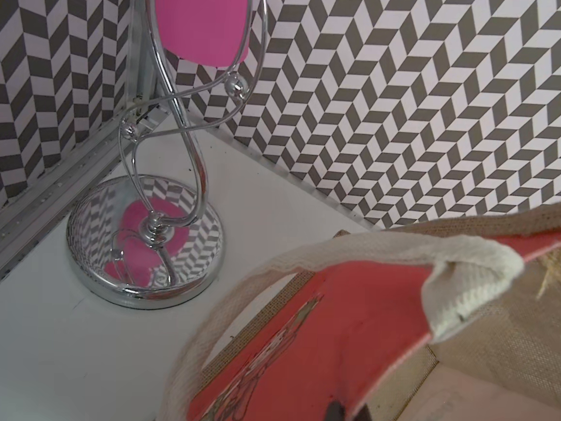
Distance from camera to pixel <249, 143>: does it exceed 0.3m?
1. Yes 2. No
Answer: 1. Yes
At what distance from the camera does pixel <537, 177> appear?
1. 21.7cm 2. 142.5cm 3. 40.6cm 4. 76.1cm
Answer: 3. 40.6cm
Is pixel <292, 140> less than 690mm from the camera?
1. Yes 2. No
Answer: 1. Yes
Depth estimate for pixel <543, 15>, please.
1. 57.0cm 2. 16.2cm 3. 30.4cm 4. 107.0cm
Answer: 3. 30.4cm
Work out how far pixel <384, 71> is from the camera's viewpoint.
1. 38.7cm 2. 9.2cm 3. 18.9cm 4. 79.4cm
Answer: 1. 38.7cm
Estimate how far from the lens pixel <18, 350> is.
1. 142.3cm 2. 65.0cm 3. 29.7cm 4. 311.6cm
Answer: 3. 29.7cm
